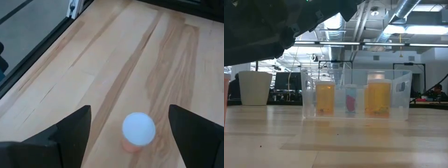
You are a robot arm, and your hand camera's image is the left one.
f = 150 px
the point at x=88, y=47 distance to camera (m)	0.25
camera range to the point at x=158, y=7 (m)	0.30
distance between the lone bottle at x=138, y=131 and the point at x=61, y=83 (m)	0.14
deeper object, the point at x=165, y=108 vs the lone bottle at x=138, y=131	point at x=165, y=108
